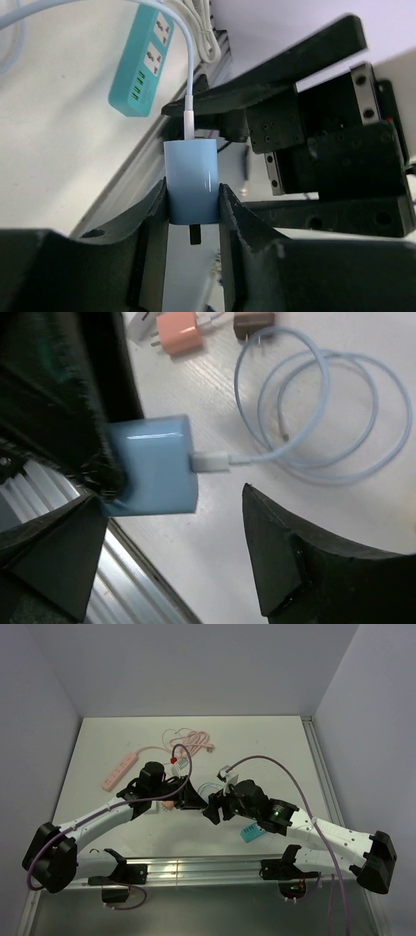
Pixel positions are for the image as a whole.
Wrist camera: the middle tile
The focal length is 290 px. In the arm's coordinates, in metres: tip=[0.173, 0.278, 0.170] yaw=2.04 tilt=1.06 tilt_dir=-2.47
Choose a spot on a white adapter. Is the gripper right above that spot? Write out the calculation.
White adapter: at (146, 315)
Going straight down, the gripper lands at: (174, 492)
Gap right in the picture ≈ -0.095 m
Gap up in the picture ≈ 0.211 m
Picture right, in the arm's axes = (cos(yaw), sin(yaw)) = (cos(2.04), sin(2.04)) = (-0.452, 0.892)
Picture up, in the arm's axes = (-sin(yaw), cos(yaw)) = (-0.892, -0.452)
Move = gap right × picture right + gap up × picture up = -0.095 × (-0.452, 0.892) + 0.211 × (-0.892, -0.452) = (-0.145, -0.180) m
Target = tip + move = (0.173, 0.278) + (-0.145, -0.180) = (0.028, 0.098) m
Length of the move = √((-0.145)² + (-0.180)²) = 0.231 m
Lined up (within 0.02 m)? 0.231 ≥ 0.02, so no
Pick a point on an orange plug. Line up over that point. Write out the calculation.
Orange plug: at (180, 331)
Going straight down, the gripper lands at: (174, 492)
Gap right in the picture ≈ -0.049 m (as if seen from straight overhead; perspective puts the point's pixel right of the landing spot)
Gap up in the picture ≈ 0.175 m
Picture right, in the arm's axes = (cos(yaw), sin(yaw)) = (cos(2.04), sin(2.04)) = (-0.452, 0.892)
Picture up, in the arm's axes = (-sin(yaw), cos(yaw)) = (-0.892, -0.452)
Move = gap right × picture right + gap up × picture up = -0.049 × (-0.452, 0.892) + 0.175 × (-0.892, -0.452) = (-0.134, -0.123) m
Target = tip + move = (0.173, 0.278) + (-0.134, -0.123) = (0.039, 0.155) m
Length of the move = √((-0.134)² + (-0.123)²) = 0.182 m
Lined up to begin with (within 0.02 m)? 0.182 ≥ 0.02, so no
